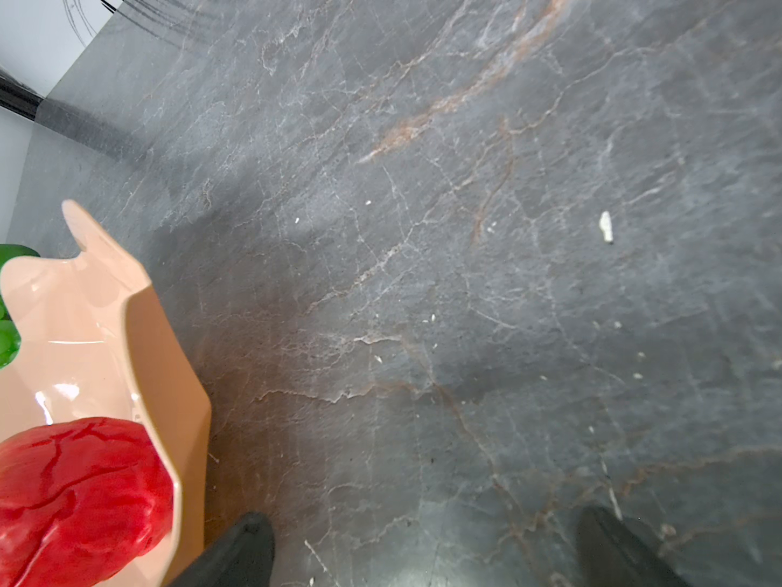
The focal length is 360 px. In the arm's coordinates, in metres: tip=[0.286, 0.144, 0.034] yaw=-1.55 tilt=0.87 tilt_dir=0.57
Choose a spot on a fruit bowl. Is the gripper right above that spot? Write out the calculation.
Fruit bowl: at (99, 360)
Going straight down, the gripper lands at: (463, 506)
Error right in the picture ≈ -0.232 m
Error up in the picture ≈ 0.059 m
Picture right, in the arm's axes = (cos(yaw), sin(yaw)) = (cos(-1.55), sin(-1.55)) = (0.021, -1.000)
Picture up, in the arm's axes = (-sin(yaw), cos(yaw)) = (1.000, 0.021)
Move = error right * picture right + error up * picture up = -0.232 * (0.021, -1.000) + 0.059 * (1.000, 0.021) = (0.054, 0.233) m
Goal = tip + move = (0.286, 0.144) + (0.054, 0.233) = (0.340, 0.377) m
Length of the move = sqrt(0.054^2 + 0.233^2) = 0.239 m
Lined up (within 0.02 m)? 0.239 >= 0.02, so no
